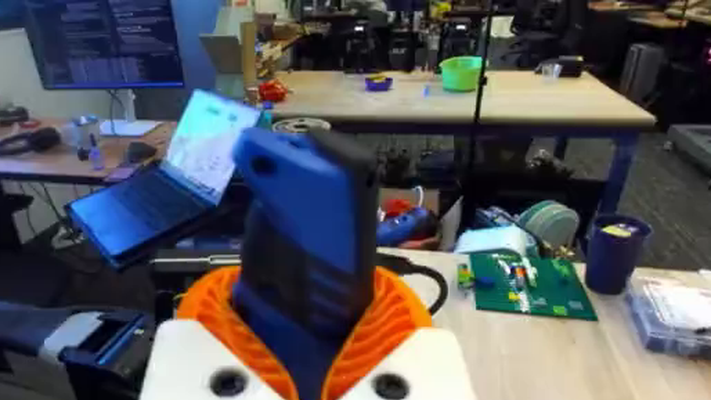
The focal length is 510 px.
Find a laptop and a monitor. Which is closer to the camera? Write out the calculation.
Laptop: at (132, 216), depth ≈ 107.1 cm
Monitor: at (101, 40), depth ≈ 188.6 cm
Depths: 107.1 < 188.6
Answer: laptop
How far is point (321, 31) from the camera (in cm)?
472.3
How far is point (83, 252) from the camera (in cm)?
280.9
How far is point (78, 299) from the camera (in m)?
2.434
